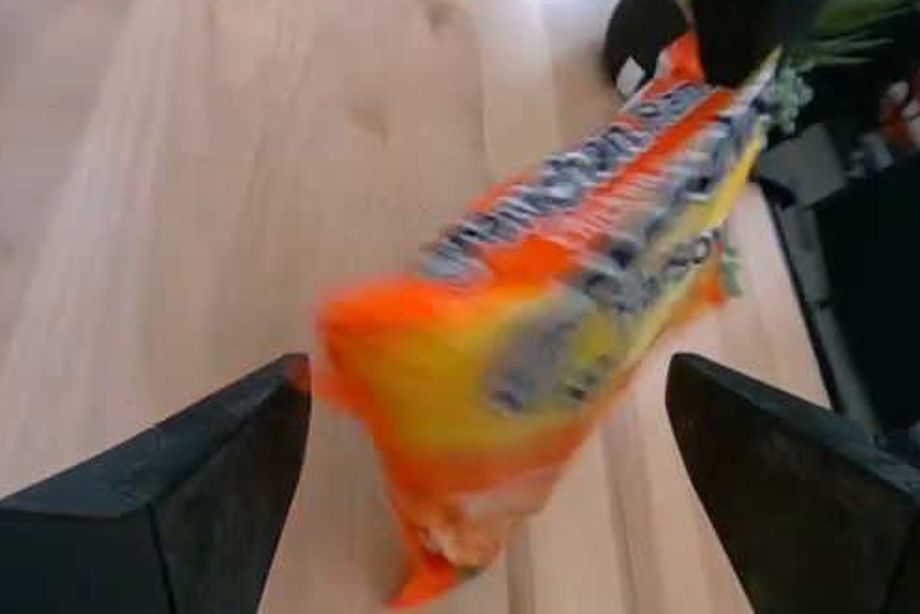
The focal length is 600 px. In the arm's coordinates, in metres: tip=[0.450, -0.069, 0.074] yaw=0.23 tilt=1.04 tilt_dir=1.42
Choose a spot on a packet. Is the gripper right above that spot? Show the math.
Packet: at (489, 345)
Where the gripper would land: (493, 390)
Error right in the image ~ -0.014 m
Error up in the image ~ -0.003 m
Image right, in the arm's axes = (cos(yaw), sin(yaw)) = (cos(0.23), sin(0.23)) = (0.974, 0.228)
Image up, in the arm's axes = (-sin(yaw), cos(yaw)) = (-0.228, 0.974)
Move = error right * image right + error up * image up = -0.014 * (0.974, 0.228) + (-0.003) * (-0.228, 0.974) = (-0.013, -0.006) m
Target = tip + move = (0.450, -0.069) + (-0.013, -0.006) = (0.437, -0.075) m
Distance to move = sqrt((-0.013)**2 + (-0.006)**2) = 0.014 m
Lined up (within 0.02 m)? 0.014 < 0.02, so yes
